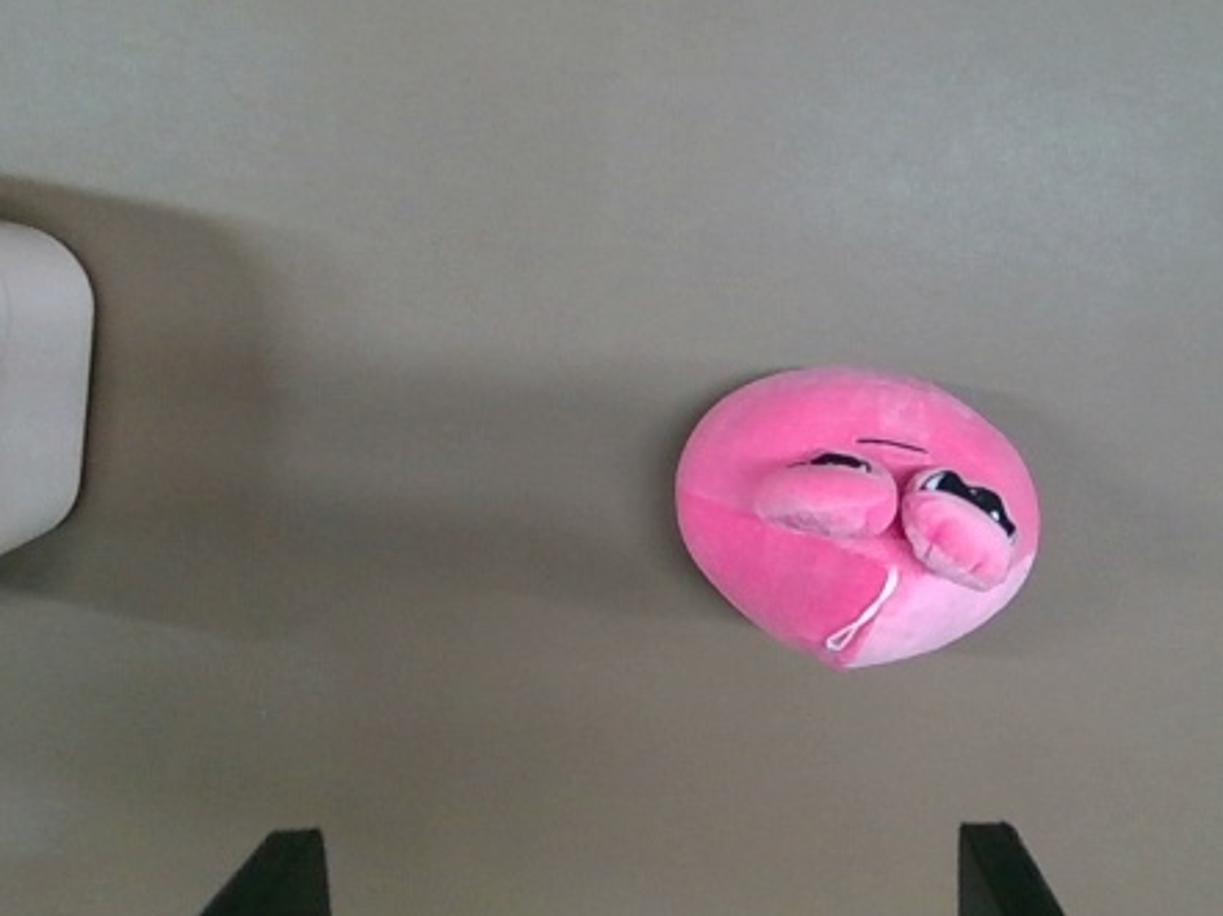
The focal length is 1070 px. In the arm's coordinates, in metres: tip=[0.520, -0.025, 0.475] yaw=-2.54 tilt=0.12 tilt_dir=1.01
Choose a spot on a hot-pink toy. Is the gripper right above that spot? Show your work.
Hot-pink toy: at (859, 513)
Where the gripper would land: (764, 474)
Error right in the picture ≈ 0.040 m
Error up in the picture ≈ -0.012 m
Picture right, in the arm's axes = (cos(yaw), sin(yaw)) = (cos(-2.54), sin(-2.54)) = (-0.824, -0.566)
Picture up, in the arm's axes = (-sin(yaw), cos(yaw)) = (0.566, -0.824)
Move = error right · picture right + error up · picture up = 0.040 · (-0.824, -0.566) + (-0.012) · (0.566, -0.824) = (-0.040, -0.013) m
Target = tip + move = (0.520, -0.025) + (-0.040, -0.013) = (0.480, -0.038) m
Distance to move = √((-0.040)² + (-0.013)²) = 0.042 m
Lined up (within 0.02 m)? 0.042 ≥ 0.02, so no
